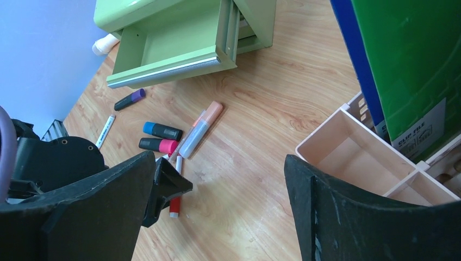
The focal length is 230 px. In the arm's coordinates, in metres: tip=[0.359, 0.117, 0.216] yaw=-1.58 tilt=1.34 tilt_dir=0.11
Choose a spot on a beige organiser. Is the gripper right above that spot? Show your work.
Beige organiser: at (343, 148)
Spot straight below the gripper: (296, 198)
Gap right in the picture ~ 0.068 m
Gap up in the picture ~ 0.058 m
Picture right, in the arm's axes = (cos(yaw), sin(yaw)) = (cos(-1.58), sin(-1.58)) = (-0.009, -1.000)
Picture up, in the arm's axes = (-sin(yaw), cos(yaw)) = (1.000, -0.009)
Move = gap right * picture right + gap up * picture up = 0.068 * (-0.009, -1.000) + 0.058 * (1.000, -0.009) = (0.057, -0.069) m
New position = tip + move = (0.359, 0.117) + (0.057, -0.069) = (0.416, 0.048) m
Distance to move = sqrt(0.057**2 + (-0.069)**2) = 0.089 m
Lined up (within 0.02 m)? 0.089 >= 0.02, so no
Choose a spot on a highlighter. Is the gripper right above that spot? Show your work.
Highlighter: at (215, 109)
Spot straight below the gripper: (296, 198)
Gap right in the picture ~ -0.119 m
Gap up in the picture ~ 0.162 m
Picture right, in the arm's axes = (cos(yaw), sin(yaw)) = (cos(-1.58), sin(-1.58)) = (-0.009, -1.000)
Picture up, in the arm's axes = (-sin(yaw), cos(yaw)) = (1.000, -0.009)
Move = gap right * picture right + gap up * picture up = -0.119 * (-0.009, -1.000) + 0.162 * (1.000, -0.009) = (0.163, 0.118) m
New position = tip + move = (0.359, 0.117) + (0.163, 0.118) = (0.522, 0.235) m
Distance to move = sqrt(0.163**2 + 0.118**2) = 0.201 m
Lined up (within 0.02 m)? 0.201 >= 0.02, so no
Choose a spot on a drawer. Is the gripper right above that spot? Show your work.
Drawer: at (178, 45)
Spot straight below the gripper: (296, 198)
Gap right in the picture ~ -0.161 m
Gap up in the picture ~ 0.275 m
Picture right, in the arm's axes = (cos(yaw), sin(yaw)) = (cos(-1.58), sin(-1.58)) = (-0.009, -1.000)
Picture up, in the arm's axes = (-sin(yaw), cos(yaw)) = (1.000, -0.009)
Move = gap right * picture right + gap up * picture up = -0.161 * (-0.009, -1.000) + 0.275 * (1.000, -0.009) = (0.276, 0.159) m
New position = tip + move = (0.359, 0.117) + (0.276, 0.159) = (0.635, 0.276) m
Distance to move = sqrt(0.276**2 + 0.159**2) = 0.319 m
Lined up (within 0.02 m)? 0.319 >= 0.02, so no
